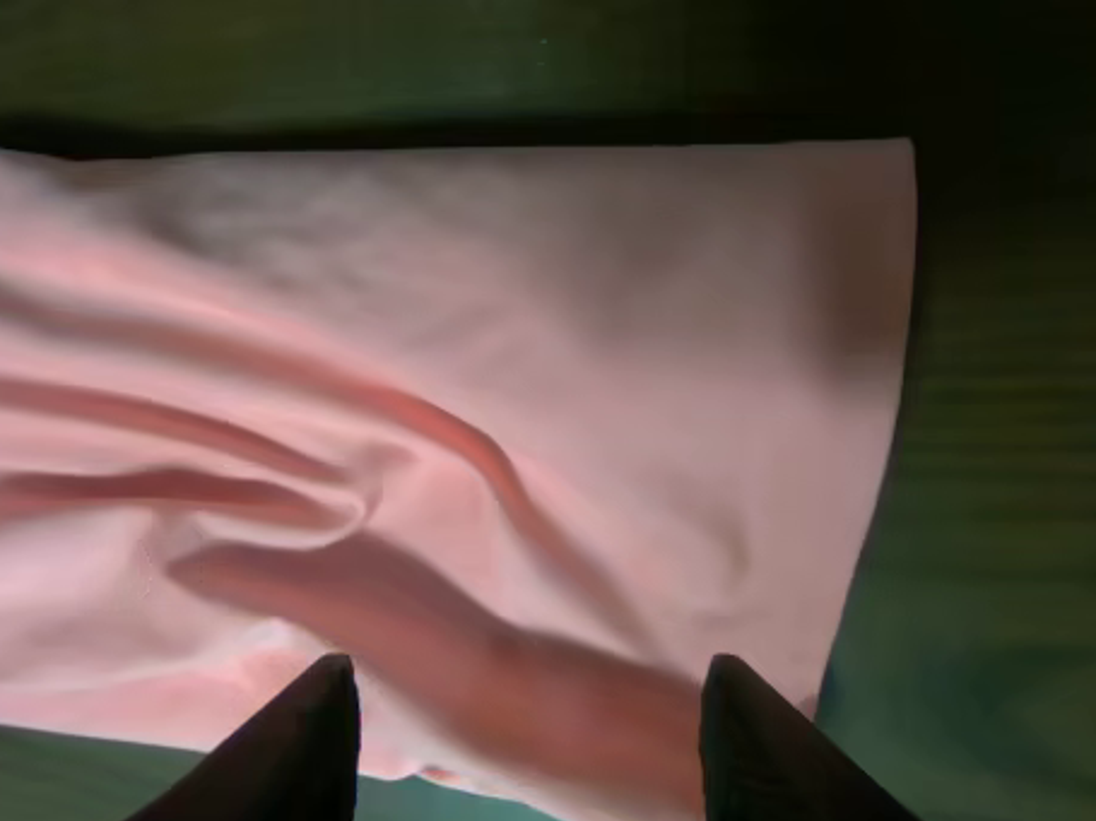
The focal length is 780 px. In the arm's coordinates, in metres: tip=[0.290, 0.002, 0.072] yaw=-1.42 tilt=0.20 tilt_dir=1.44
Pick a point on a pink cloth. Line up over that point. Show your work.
Pink cloth: pixel (528, 359)
Where the gripper would land: (597, 476)
Offset right in the image ≈ -0.014 m
Offset up in the image ≈ 0.024 m
Image right, in the arm's axes = (cos(yaw), sin(yaw)) = (cos(-1.42), sin(-1.42)) = (0.150, -0.989)
Image up, in the arm's axes = (-sin(yaw), cos(yaw)) = (0.989, 0.150)
Move = offset right × image right + offset up × image up = -0.014 × (0.150, -0.989) + 0.024 × (0.989, 0.150) = (0.022, 0.017) m
New position = tip + move = (0.290, 0.002) + (0.022, 0.017) = (0.312, 0.019) m
Distance to move = √(0.022² + 0.017²) = 0.028 m
Lined up to begin with (within 0.02 m)? 0.028 ≥ 0.02, so no
